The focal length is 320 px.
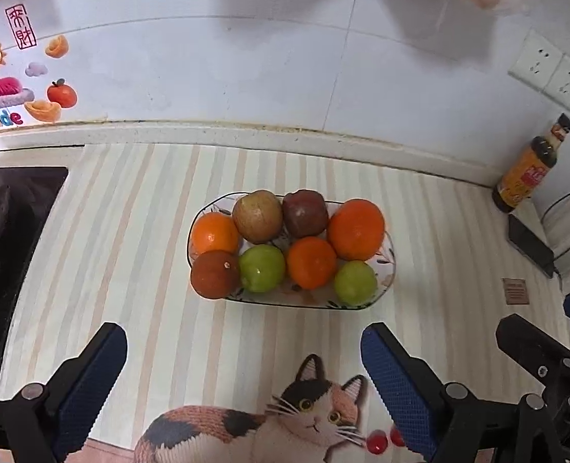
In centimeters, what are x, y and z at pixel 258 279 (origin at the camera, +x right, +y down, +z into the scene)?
(-3.0, 5.4, 35.4)

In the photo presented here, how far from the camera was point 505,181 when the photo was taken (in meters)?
0.520

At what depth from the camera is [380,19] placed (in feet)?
1.067

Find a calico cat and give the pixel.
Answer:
[266, 431]

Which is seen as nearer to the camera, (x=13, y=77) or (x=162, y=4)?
(x=162, y=4)

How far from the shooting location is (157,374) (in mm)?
328

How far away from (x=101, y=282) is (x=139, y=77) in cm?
31.0

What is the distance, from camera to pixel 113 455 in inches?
10.38

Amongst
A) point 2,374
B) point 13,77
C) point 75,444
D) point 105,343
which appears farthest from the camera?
point 13,77

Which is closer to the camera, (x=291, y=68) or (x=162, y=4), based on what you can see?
(x=162, y=4)

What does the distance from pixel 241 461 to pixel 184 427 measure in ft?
0.257

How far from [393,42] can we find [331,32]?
8.6 cm

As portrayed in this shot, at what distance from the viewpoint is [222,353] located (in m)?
0.355

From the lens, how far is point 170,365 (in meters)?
0.337

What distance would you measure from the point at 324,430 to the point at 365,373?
0.293ft

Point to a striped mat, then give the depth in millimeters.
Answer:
(138, 247), 407 millimeters

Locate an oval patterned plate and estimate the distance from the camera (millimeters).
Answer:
(386, 270), 417 millimeters

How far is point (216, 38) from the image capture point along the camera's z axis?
35.4 cm

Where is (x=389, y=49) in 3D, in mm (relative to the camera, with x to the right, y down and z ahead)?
(151, -246, 364)

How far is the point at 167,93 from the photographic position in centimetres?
43.1
